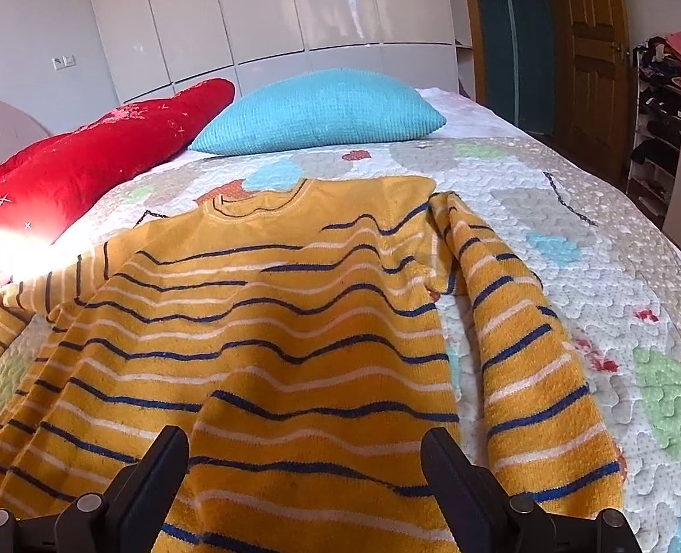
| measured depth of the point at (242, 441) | 15.2 centimeters. |
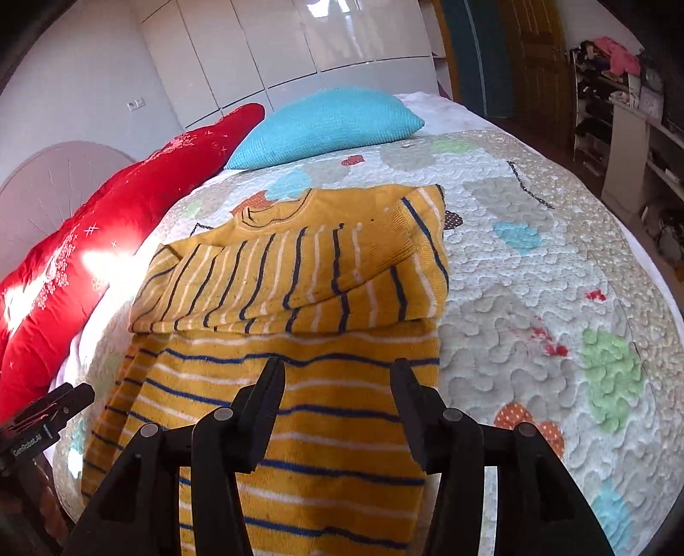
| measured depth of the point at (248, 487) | 11.6 centimeters. |
